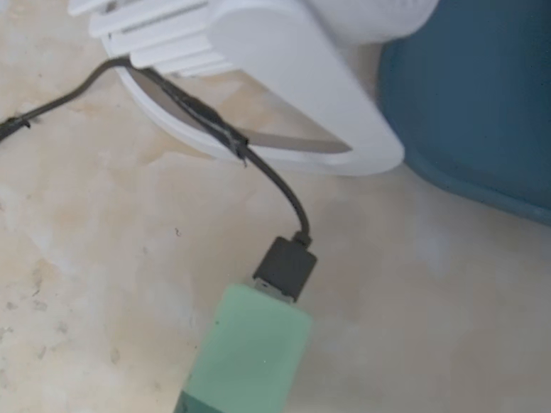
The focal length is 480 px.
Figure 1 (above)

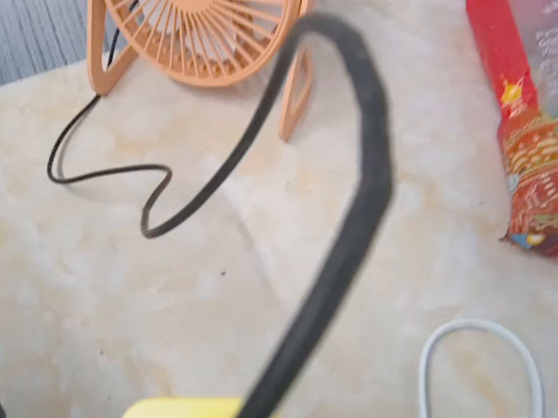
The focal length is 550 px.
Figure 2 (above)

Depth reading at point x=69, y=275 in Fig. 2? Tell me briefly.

Point x=69, y=275 in Fig. 2 is at a depth of 0.281 metres.

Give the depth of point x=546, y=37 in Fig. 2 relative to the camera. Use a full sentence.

Along the camera's viewing axis, point x=546, y=37 in Fig. 2 is 0.337 metres out.

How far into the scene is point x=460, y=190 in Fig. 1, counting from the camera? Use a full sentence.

As far as I can tell, point x=460, y=190 in Fig. 1 is 0.172 metres from the camera.

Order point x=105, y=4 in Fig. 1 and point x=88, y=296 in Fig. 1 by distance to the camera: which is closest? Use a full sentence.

Of point x=105, y=4 in Fig. 1 and point x=88, y=296 in Fig. 1, the one in front from the camera's view is point x=105, y=4 in Fig. 1.

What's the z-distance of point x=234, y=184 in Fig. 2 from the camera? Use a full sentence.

The estimated depth of point x=234, y=184 in Fig. 2 from the camera is 0.320 metres.

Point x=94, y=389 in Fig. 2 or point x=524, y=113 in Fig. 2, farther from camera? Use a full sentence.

Between point x=524, y=113 in Fig. 2 and point x=94, y=389 in Fig. 2, the one that lies farther from the camera is point x=524, y=113 in Fig. 2.

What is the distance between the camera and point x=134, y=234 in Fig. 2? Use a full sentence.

The z-distance from the camera to point x=134, y=234 in Fig. 2 is 0.297 metres.

